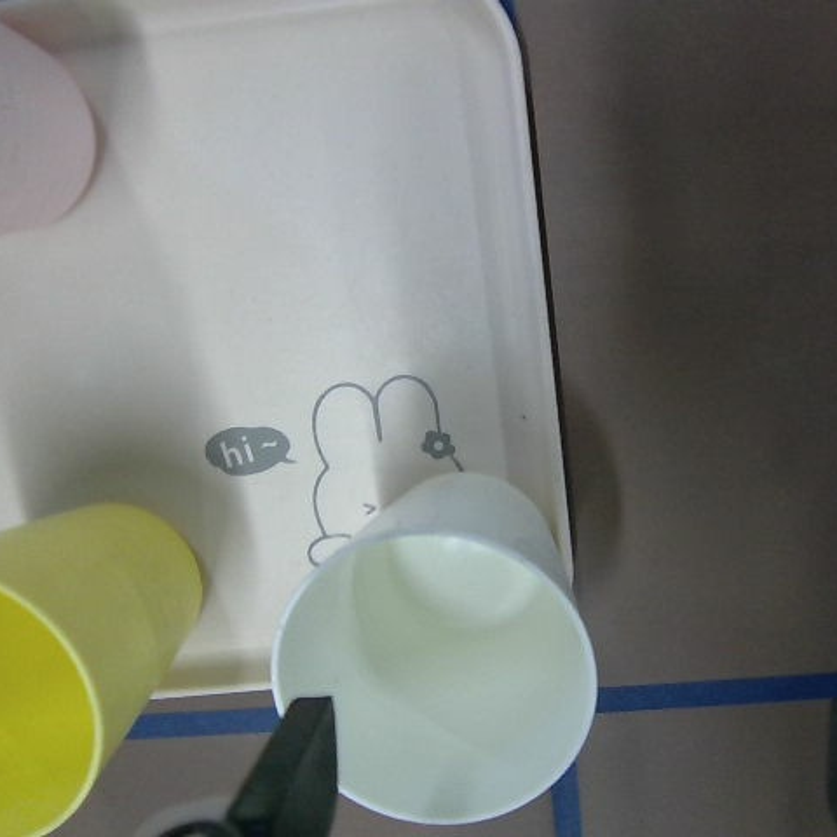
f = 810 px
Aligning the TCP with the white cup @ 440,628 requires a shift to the left.
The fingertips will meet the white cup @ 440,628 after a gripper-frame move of 0.043 m left, 0.026 m down and 0.114 m forward.
